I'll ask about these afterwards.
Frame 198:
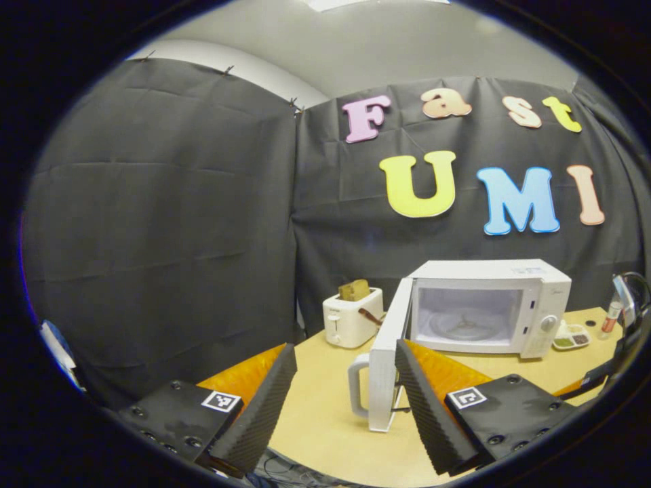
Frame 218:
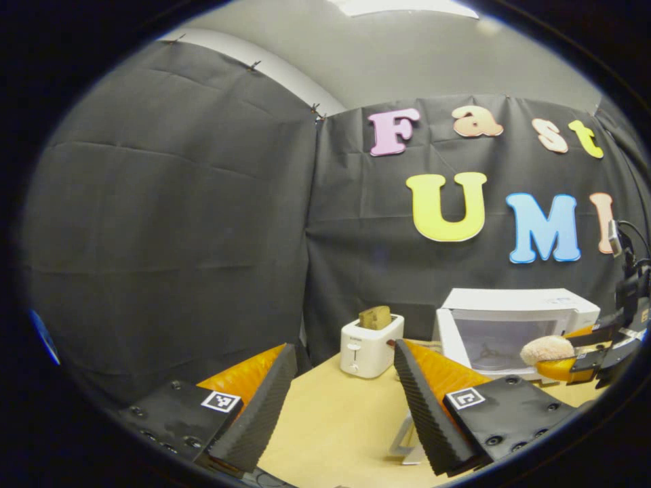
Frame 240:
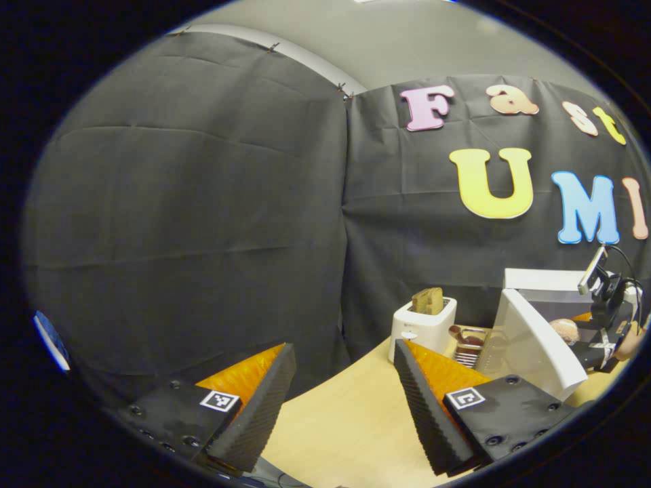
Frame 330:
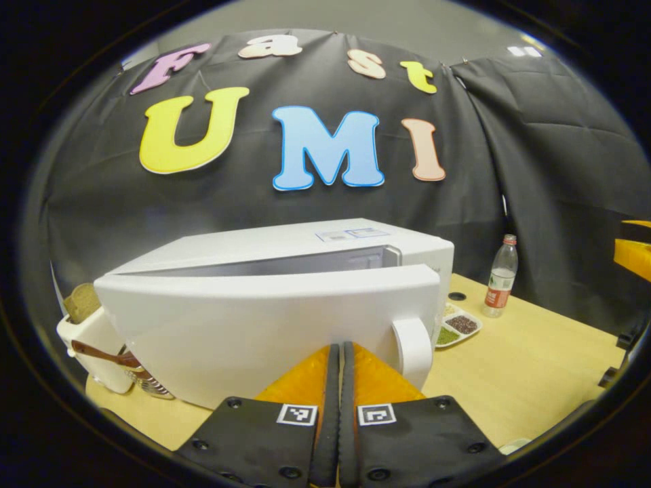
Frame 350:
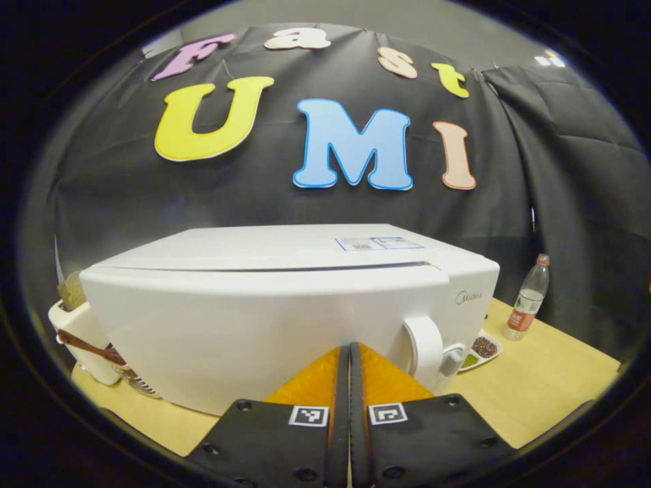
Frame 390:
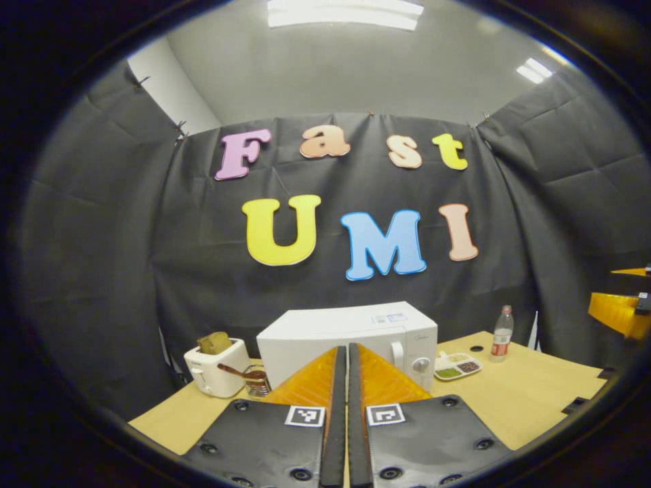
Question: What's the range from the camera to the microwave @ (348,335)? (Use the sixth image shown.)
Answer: About 0.440 m

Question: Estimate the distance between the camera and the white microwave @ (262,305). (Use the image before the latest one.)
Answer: About 0.127 m

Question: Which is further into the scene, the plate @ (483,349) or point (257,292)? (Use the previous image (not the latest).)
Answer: The plate @ (483,349)

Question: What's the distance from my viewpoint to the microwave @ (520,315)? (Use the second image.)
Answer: About 0.301 m

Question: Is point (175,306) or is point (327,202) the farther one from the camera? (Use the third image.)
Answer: Point (327,202)

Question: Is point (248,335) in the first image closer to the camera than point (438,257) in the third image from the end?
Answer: No

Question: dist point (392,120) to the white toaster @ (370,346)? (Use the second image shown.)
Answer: About 1.255 m

